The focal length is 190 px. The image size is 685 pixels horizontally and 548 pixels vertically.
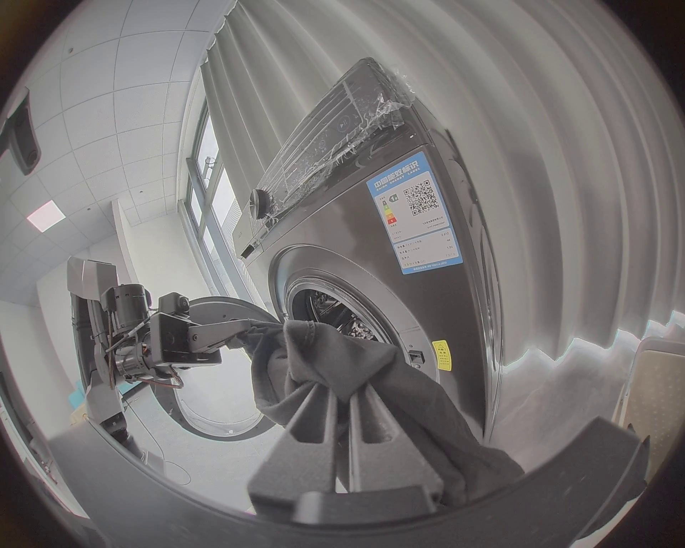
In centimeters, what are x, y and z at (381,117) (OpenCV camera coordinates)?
(3.4, -14.0, 13.2)

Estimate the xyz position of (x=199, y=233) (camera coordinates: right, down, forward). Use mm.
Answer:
(-2766, -782, 2970)

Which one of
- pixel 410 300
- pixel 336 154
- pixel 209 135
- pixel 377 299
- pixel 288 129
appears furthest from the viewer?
pixel 209 135

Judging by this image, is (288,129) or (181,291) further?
(181,291)

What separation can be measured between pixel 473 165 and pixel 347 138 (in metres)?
0.434

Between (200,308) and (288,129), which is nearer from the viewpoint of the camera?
(200,308)

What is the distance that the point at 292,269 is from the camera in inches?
14.81

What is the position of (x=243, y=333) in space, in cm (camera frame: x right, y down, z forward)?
(-10.5, 6.2, 17.6)

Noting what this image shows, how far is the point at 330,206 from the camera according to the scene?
22.7 cm

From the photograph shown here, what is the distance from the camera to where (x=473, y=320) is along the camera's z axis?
0.169 m

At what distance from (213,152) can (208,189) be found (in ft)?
1.834

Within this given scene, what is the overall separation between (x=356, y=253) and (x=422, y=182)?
4.59 inches

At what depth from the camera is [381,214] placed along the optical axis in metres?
0.189

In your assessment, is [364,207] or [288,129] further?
[288,129]

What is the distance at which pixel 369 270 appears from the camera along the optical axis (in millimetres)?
235

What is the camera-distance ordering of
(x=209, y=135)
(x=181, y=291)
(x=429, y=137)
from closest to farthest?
(x=429, y=137), (x=209, y=135), (x=181, y=291)

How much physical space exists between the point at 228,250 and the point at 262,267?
8.060 feet

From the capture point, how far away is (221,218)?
7.354 feet

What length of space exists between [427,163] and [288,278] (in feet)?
1.130

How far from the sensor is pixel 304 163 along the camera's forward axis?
0.712 ft

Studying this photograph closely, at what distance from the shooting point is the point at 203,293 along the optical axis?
3.074 m

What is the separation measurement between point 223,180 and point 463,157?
2398 mm

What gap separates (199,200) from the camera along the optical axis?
7.202 feet
